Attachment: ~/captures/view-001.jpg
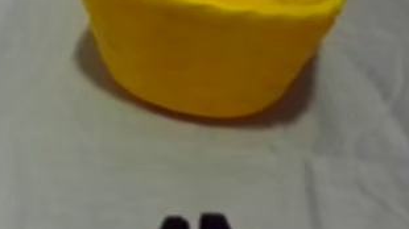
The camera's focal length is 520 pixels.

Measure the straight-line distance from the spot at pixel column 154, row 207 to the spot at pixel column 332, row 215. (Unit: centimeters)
11.1 cm.
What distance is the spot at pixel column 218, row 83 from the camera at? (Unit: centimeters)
32.0 cm.
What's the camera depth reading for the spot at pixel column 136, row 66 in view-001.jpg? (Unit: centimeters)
32.9 cm.
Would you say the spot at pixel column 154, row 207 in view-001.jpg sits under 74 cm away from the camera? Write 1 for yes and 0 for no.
1
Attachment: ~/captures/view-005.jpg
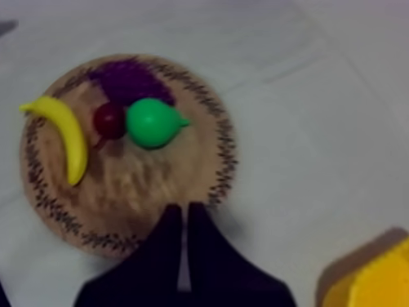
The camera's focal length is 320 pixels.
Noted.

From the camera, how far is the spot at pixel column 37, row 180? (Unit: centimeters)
38.2 cm.
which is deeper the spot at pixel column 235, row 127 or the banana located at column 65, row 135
The spot at pixel column 235, row 127.
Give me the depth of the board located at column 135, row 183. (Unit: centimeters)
40.7 cm.
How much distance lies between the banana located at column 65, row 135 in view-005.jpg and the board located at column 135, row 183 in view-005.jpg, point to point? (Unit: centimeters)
11.4 cm.
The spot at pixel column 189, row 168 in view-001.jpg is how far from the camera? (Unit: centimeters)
32.5 cm.
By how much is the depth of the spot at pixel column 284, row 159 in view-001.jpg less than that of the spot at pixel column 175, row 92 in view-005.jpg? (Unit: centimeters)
12.1 cm.
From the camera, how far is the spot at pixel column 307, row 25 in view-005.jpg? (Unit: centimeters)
56.0 cm.
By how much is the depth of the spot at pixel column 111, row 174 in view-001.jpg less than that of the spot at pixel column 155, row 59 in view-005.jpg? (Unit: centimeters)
16.2 cm.
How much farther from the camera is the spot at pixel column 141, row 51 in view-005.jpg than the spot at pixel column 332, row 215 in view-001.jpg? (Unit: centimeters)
17.2 cm.
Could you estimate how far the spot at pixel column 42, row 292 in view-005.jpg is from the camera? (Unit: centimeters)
34.0 cm.
